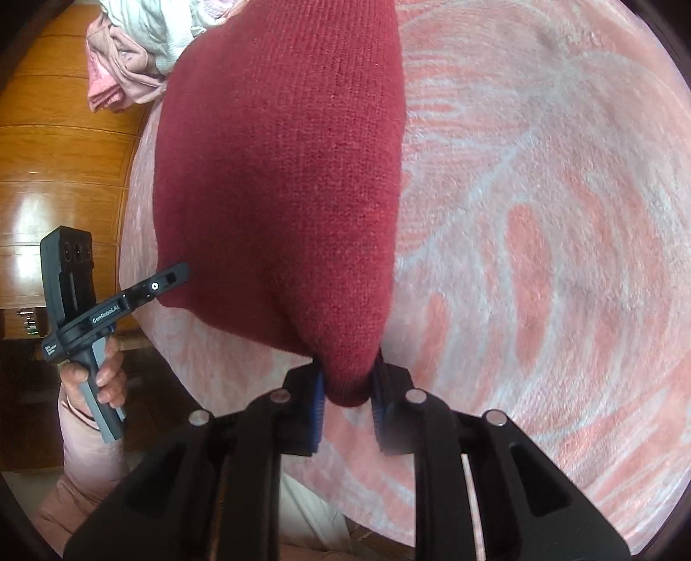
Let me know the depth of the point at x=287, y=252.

10.2 cm

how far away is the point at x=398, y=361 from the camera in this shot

11.7 cm

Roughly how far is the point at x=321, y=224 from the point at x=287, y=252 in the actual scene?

2.0 cm

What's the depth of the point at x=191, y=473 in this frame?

4.3 cm

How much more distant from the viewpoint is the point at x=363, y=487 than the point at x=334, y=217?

3.7 cm

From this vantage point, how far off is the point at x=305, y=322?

10.2 cm

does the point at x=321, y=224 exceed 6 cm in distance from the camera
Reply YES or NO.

YES

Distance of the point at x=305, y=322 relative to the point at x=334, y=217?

4.2 cm

